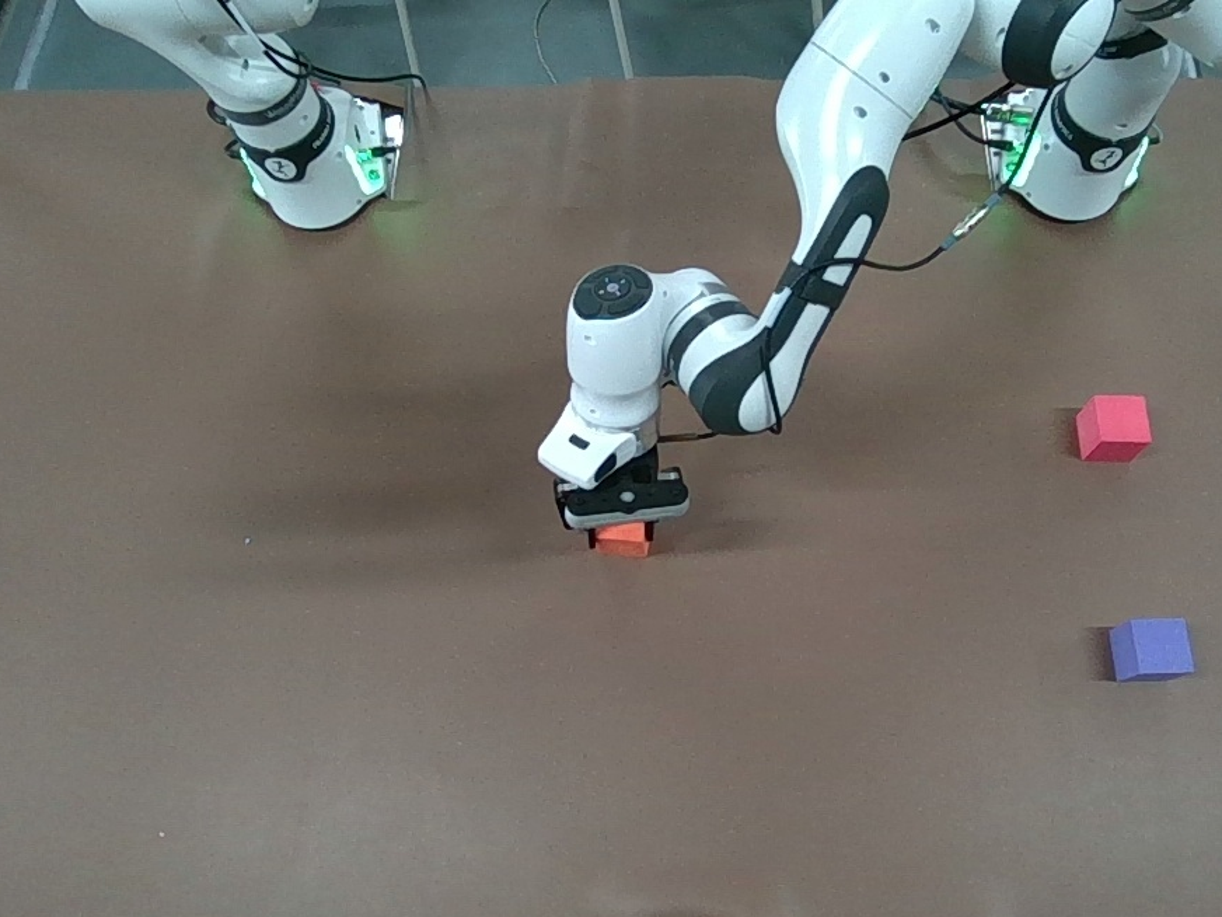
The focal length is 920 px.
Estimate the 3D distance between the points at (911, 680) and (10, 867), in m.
1.009
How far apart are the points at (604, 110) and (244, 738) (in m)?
0.968
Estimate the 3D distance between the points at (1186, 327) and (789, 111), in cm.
73.8
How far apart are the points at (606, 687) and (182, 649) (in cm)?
50.2
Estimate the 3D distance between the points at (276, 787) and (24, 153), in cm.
101.9
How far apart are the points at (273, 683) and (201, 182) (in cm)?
74.4
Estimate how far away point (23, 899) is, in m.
0.990
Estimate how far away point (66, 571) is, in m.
1.122
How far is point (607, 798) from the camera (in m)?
1.018
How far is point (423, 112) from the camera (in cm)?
135.1
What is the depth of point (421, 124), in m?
1.349
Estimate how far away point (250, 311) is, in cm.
124.4
